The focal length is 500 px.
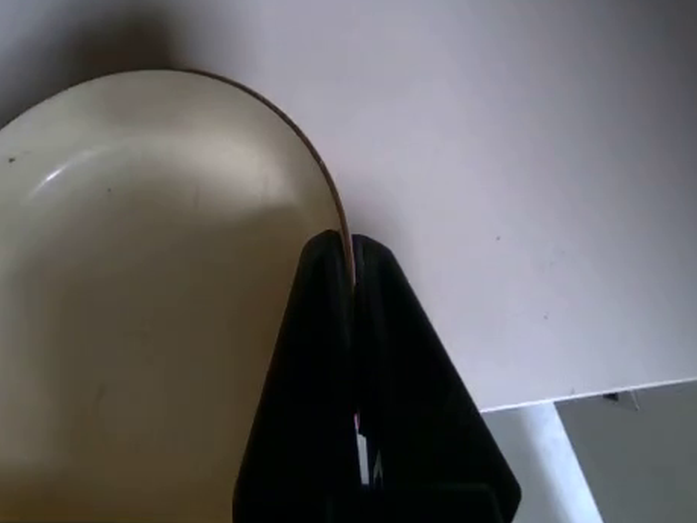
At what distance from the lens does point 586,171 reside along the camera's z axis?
16.7cm

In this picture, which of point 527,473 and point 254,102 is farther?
point 527,473

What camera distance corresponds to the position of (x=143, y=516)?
14.5 cm

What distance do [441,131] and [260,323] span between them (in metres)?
0.095

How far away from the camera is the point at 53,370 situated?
163 mm

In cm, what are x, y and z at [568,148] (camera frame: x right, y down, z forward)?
(7.2, -3.7, 16.8)

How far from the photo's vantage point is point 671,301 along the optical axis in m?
0.161

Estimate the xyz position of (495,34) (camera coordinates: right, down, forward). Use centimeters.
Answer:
(5.2, -8.0, 17.9)

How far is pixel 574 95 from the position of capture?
0.171 metres

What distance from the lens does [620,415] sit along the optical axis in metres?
0.325

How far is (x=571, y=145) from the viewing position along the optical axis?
0.552 feet

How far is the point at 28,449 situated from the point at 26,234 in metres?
0.073

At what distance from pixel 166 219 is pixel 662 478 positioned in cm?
31.5

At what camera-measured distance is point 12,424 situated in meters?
0.153

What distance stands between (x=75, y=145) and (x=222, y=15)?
3.66 inches

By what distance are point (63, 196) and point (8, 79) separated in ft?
0.189

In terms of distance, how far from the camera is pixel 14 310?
0.538 ft

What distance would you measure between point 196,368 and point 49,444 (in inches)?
2.12

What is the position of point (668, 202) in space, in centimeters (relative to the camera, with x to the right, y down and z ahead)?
(10.2, -1.9, 16.6)

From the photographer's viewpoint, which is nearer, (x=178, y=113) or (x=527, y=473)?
(x=178, y=113)
